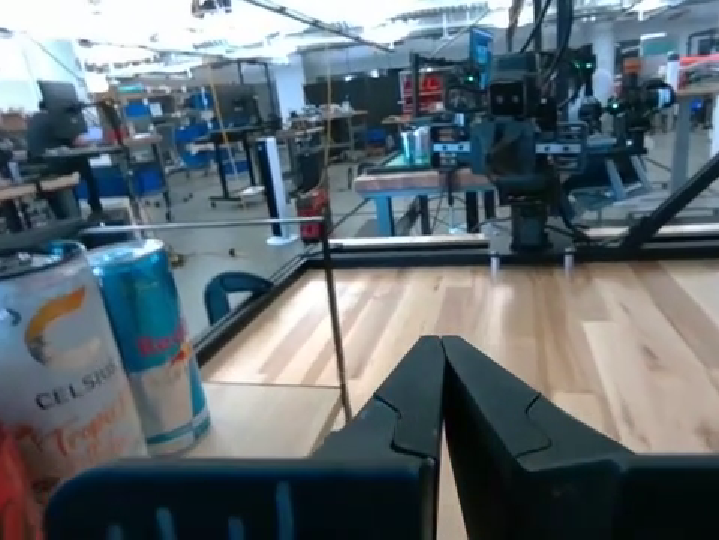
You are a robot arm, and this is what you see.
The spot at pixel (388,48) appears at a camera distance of 446 centimeters.
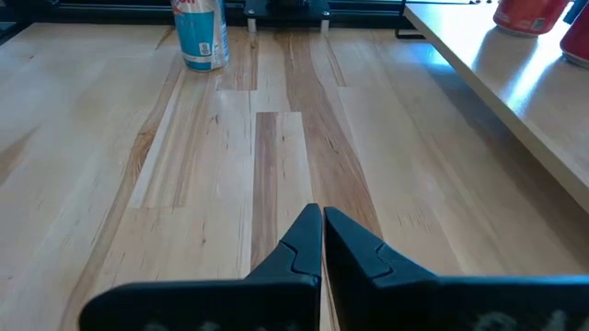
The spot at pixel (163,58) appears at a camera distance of 37 centimeters.
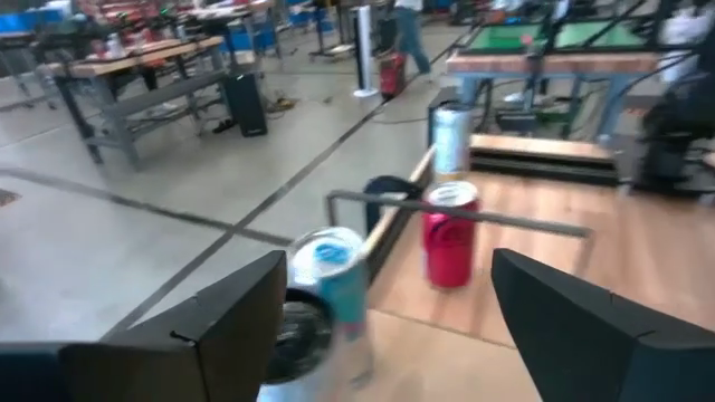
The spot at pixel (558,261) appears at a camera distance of 47 centimeters.
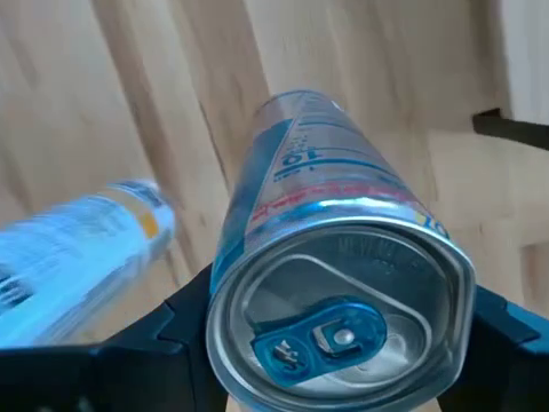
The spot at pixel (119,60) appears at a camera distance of 23 centimeters.
